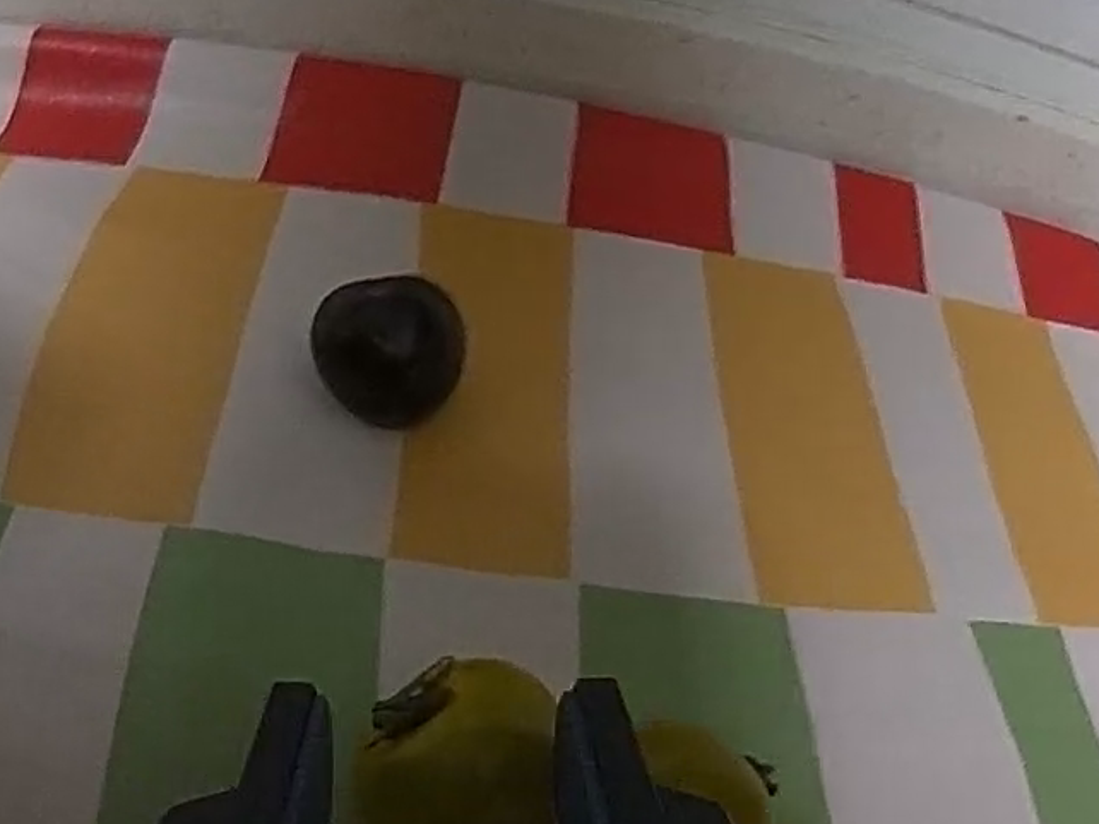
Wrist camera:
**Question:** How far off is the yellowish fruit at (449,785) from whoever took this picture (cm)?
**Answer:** 12.4

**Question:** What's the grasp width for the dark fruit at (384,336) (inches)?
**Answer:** 1.1

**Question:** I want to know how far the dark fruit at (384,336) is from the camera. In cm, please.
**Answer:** 18.5

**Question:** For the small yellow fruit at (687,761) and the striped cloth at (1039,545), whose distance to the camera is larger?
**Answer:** striped cloth

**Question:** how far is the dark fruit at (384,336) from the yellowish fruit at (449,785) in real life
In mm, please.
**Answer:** 86

